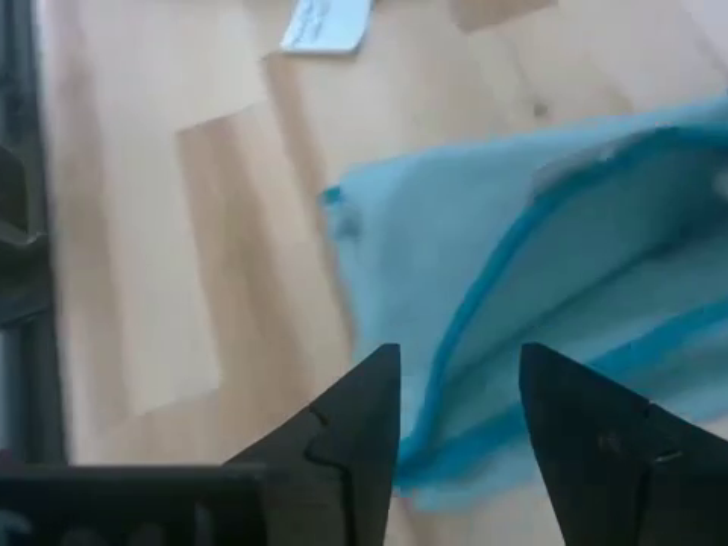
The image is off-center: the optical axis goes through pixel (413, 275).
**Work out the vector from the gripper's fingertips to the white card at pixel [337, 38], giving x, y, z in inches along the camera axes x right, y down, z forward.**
(-1.8, -4.8, 4.2)

